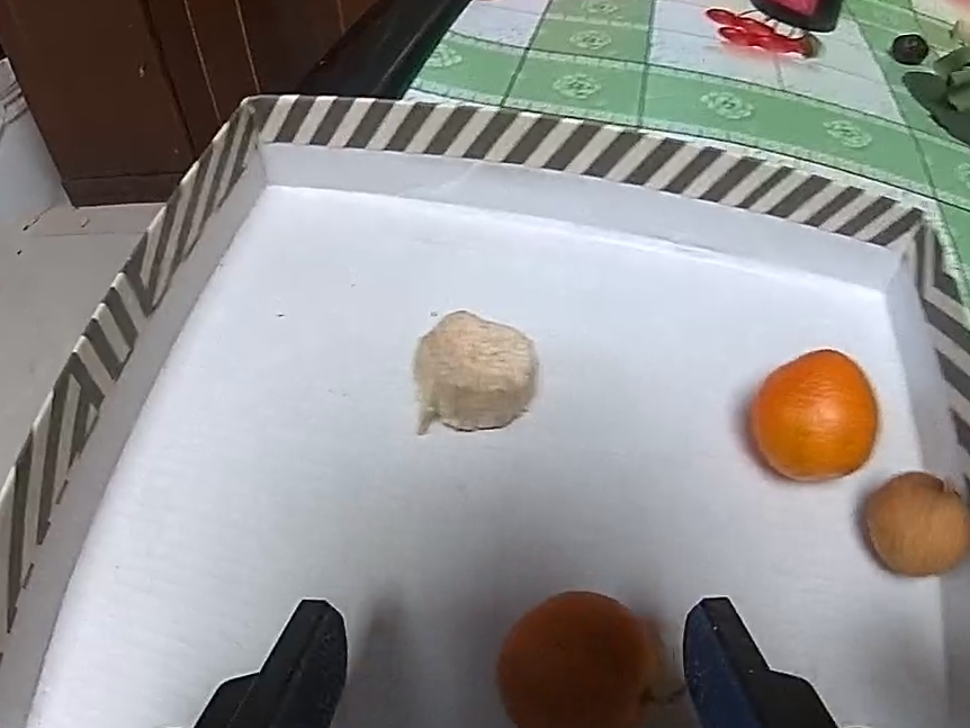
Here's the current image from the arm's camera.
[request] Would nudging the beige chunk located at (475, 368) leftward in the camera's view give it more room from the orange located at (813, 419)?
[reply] yes
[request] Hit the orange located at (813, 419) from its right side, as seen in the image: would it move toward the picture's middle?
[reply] yes
